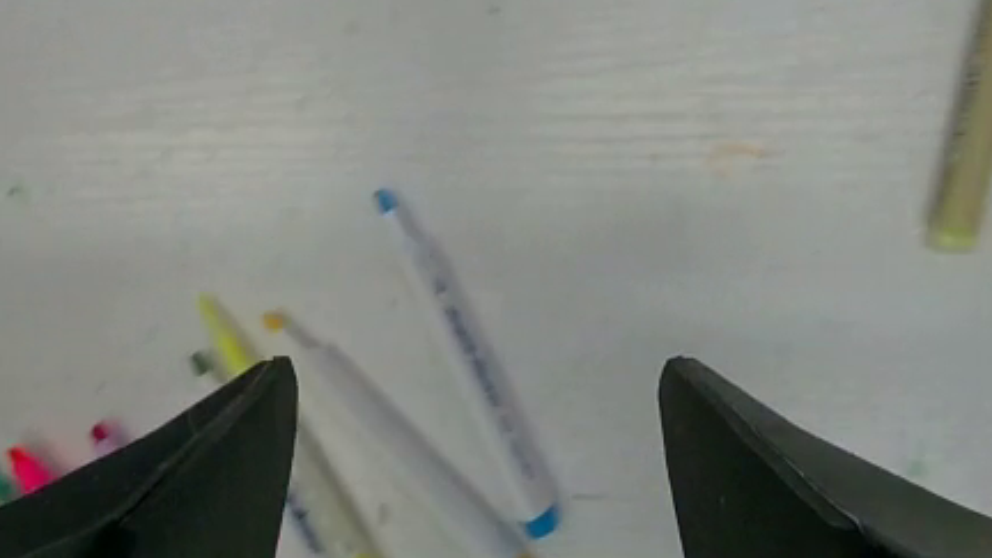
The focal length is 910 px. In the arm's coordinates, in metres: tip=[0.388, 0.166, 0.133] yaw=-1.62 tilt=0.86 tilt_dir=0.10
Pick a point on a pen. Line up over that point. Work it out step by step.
Pen: at (458, 334)
Spot straight below the gripper: (550, 281)
Gap right in the image ≈ -0.028 m
Gap up in the image ≈ -0.015 m
Image right, in the arm's axes = (cos(yaw), sin(yaw)) = (cos(-1.62), sin(-1.62)) = (-0.049, -0.999)
Image up, in the arm's axes = (-sin(yaw), cos(yaw)) = (0.999, -0.049)
Move = gap right × image right + gap up × image up = -0.028 × (-0.049, -0.999) + (-0.015) × (0.999, -0.049) = (-0.014, 0.029) m
Target = tip + move = (0.388, 0.166) + (-0.014, 0.029) = (0.374, 0.195) m
Length of the move = √((-0.014)² + 0.029²) = 0.032 m
Already lined up (within 0.02 m)? 0.032 ≥ 0.02, so no
